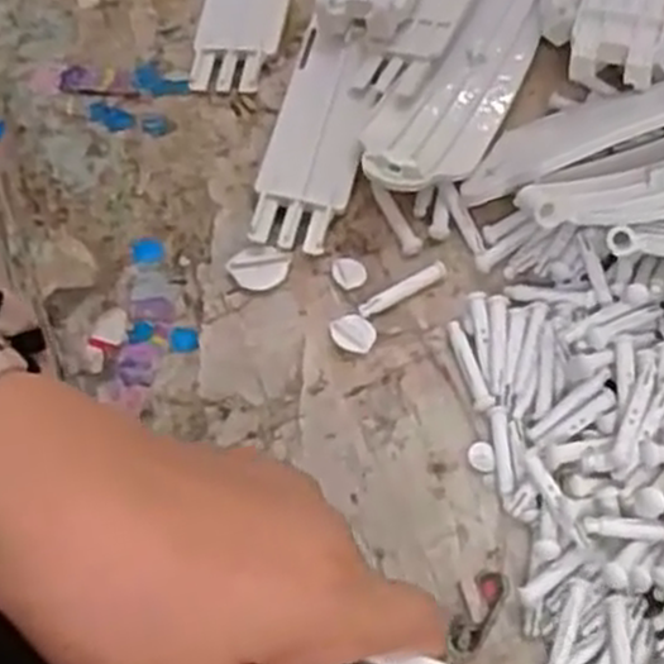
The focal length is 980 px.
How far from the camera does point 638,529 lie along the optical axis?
31.5cm

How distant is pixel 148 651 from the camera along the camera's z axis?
24.3 centimetres

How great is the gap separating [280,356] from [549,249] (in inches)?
4.59

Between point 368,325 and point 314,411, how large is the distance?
4.0 cm

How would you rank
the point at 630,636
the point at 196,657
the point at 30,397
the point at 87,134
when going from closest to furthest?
the point at 196,657, the point at 30,397, the point at 630,636, the point at 87,134

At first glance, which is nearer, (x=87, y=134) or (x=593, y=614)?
(x=593, y=614)

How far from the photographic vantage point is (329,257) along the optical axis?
0.411 m

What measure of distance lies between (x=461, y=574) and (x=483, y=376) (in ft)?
0.246

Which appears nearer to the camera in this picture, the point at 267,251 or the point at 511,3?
the point at 267,251

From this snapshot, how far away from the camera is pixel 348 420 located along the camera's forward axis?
0.379m

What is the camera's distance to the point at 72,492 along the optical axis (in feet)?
0.835

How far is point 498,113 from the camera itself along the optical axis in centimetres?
43.3

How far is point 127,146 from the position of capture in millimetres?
450

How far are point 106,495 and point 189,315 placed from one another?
0.513 ft

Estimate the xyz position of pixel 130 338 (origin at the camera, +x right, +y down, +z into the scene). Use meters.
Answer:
(-0.077, 0.002, 0.401)

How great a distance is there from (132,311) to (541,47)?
0.224m

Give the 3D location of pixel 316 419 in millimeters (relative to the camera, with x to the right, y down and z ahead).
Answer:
(-5, 33, 381)

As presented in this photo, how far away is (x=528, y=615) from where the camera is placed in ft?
1.083

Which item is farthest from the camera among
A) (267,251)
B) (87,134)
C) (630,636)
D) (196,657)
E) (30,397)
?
(87,134)

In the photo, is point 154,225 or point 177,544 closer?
point 177,544

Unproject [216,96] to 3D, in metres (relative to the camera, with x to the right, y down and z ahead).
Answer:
(-0.051, -0.107, 0.457)

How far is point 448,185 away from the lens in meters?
0.408

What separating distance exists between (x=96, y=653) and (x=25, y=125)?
11.12 inches
